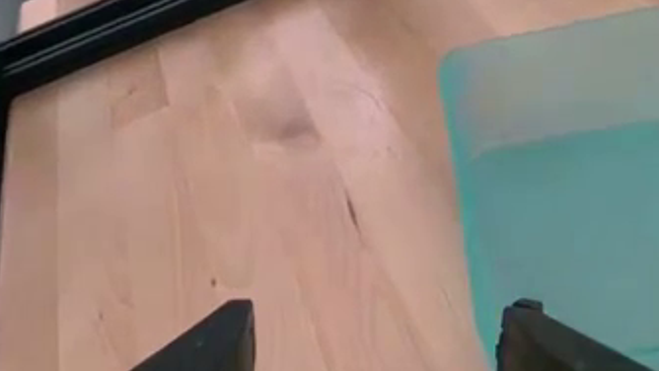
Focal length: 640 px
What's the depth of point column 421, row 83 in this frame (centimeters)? 43.5 centimeters
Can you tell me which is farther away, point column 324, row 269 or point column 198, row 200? point column 198, row 200
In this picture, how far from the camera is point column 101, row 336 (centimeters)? 35.6 centimeters
